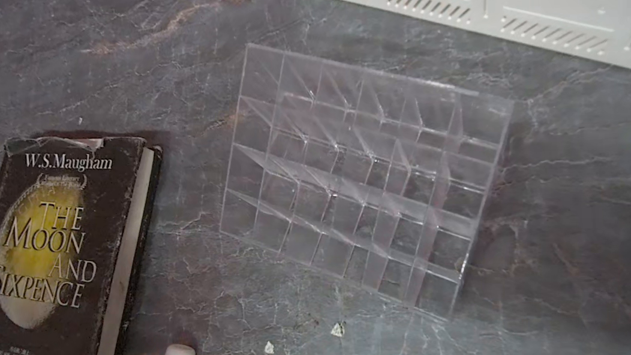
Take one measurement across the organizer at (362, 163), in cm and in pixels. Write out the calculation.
True size ≈ 18.2 cm
Opposite edges: (231, 147), (481, 210)
Size in pixels = √((481 - 231)² + (210 - 147)²) = 258 px
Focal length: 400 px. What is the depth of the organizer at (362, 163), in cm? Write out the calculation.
Depth = focal length × true size / size in pixels = 400 × 18.2 / 258 = 28.2 cm
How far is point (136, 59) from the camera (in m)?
0.346
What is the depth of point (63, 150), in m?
0.320
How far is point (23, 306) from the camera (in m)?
0.303
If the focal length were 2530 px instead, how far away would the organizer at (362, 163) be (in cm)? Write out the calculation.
Depth = focal length × true size / size in pixels = 2530 × 18.2 / 258 = 178.5 cm
